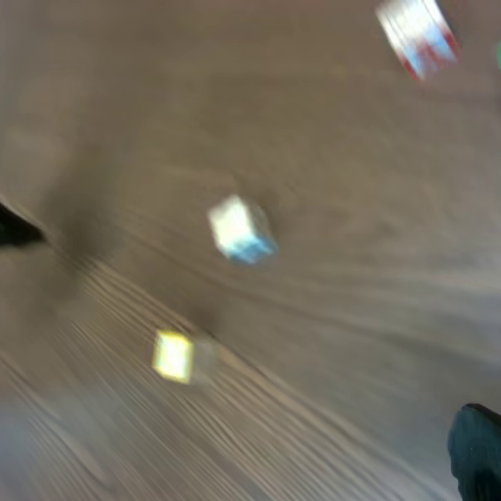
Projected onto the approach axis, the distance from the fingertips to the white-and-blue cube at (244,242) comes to 8.8 inches.
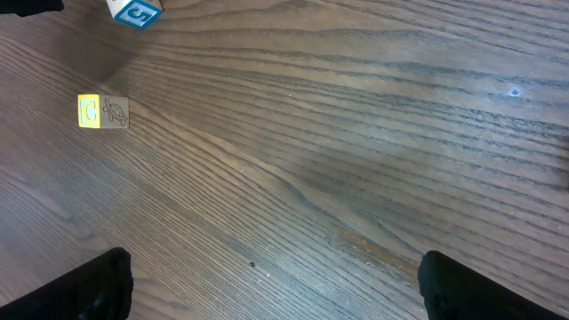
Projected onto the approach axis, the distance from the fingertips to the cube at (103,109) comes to 7.0 inches.
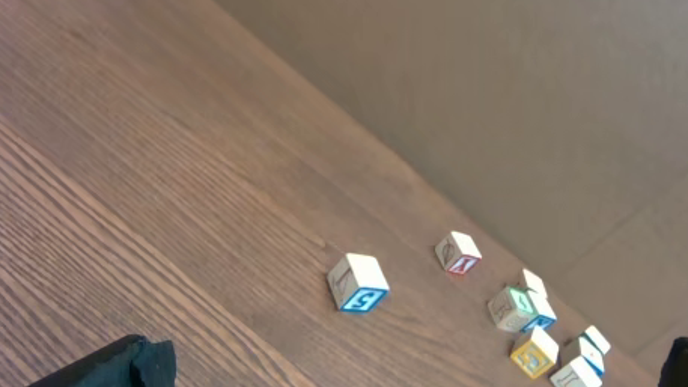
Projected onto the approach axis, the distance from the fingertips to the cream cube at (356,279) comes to 8.4 inches.
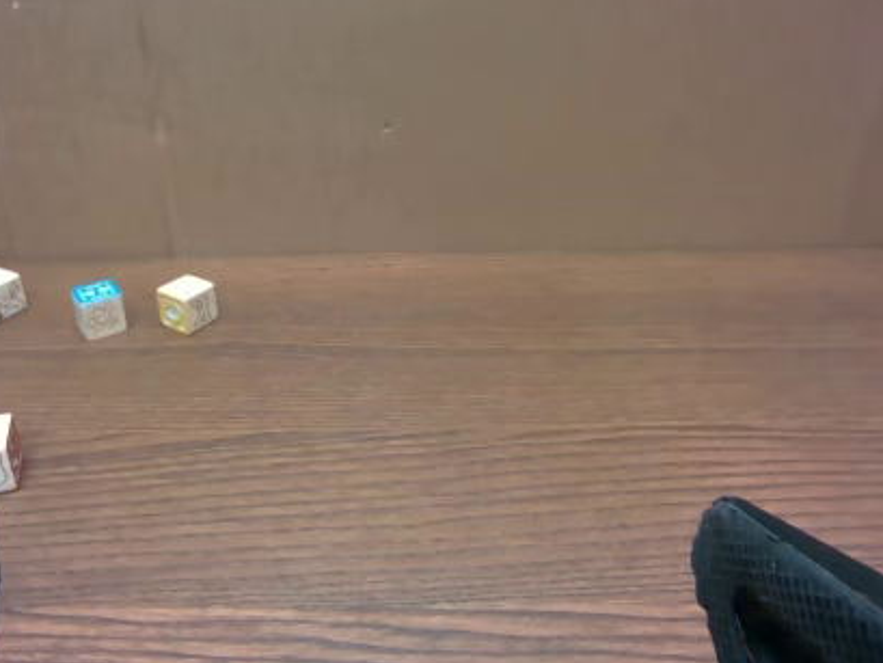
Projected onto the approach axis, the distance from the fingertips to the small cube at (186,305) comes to 14.7 inches.
